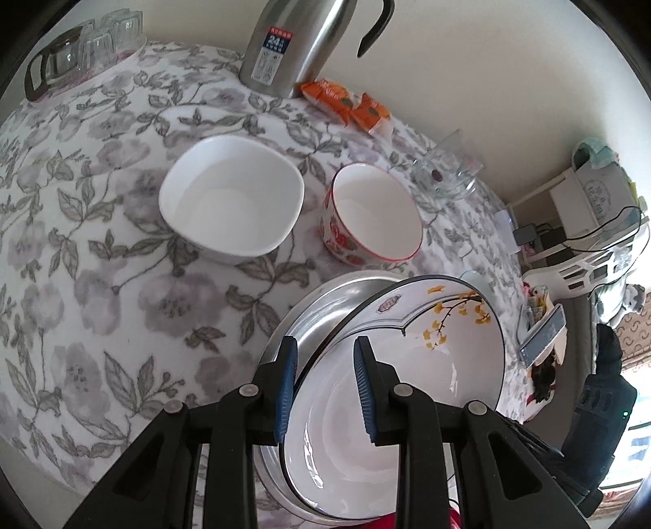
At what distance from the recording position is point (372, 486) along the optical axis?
0.454 ft

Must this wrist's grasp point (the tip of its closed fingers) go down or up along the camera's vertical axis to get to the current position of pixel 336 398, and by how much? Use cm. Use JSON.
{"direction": "down", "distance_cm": 4.6}

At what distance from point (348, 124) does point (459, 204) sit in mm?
275

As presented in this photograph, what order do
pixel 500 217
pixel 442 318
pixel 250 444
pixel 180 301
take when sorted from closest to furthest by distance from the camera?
pixel 250 444 < pixel 442 318 < pixel 180 301 < pixel 500 217

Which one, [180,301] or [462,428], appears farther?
[180,301]

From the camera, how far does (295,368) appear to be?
4.28 inches

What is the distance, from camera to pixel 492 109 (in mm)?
375

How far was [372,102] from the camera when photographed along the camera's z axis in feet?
1.123

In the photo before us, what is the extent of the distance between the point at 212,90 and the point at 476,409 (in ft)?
1.423

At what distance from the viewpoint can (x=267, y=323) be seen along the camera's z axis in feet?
0.721

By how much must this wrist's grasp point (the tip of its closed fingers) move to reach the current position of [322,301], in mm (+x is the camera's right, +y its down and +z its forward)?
(-1, -20, 43)

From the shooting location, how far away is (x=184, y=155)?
159 millimetres

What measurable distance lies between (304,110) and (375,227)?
0.220 m

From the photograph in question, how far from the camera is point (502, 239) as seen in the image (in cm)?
51.2

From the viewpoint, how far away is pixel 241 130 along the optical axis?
0.261 m

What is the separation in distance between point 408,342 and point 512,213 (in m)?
0.754

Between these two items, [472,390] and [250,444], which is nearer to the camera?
[250,444]

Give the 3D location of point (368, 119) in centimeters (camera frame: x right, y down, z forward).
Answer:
(7.0, -25.4, 33.4)

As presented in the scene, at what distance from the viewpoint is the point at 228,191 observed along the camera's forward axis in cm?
23.4

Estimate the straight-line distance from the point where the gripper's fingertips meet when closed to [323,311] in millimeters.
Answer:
43

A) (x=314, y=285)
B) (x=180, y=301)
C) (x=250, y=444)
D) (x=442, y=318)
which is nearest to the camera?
(x=250, y=444)

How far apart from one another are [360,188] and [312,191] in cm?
5.7

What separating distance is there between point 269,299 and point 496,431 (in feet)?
0.673

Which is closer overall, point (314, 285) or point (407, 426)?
point (407, 426)

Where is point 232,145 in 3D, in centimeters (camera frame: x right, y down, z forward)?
(-8.2, -12.1, 19.0)

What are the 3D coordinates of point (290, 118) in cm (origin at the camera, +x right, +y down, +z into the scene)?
(-4.9, -23.3, 30.4)

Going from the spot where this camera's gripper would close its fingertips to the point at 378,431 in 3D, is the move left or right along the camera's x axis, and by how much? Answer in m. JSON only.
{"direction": "right", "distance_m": 0.017}
